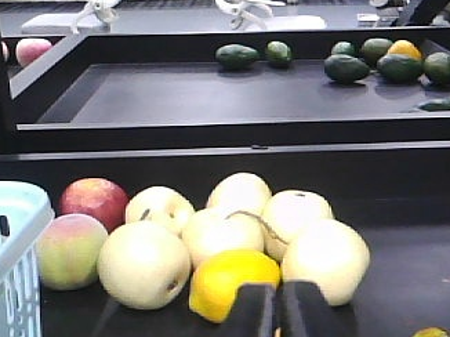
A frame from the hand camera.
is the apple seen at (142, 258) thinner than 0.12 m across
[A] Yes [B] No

[A] Yes

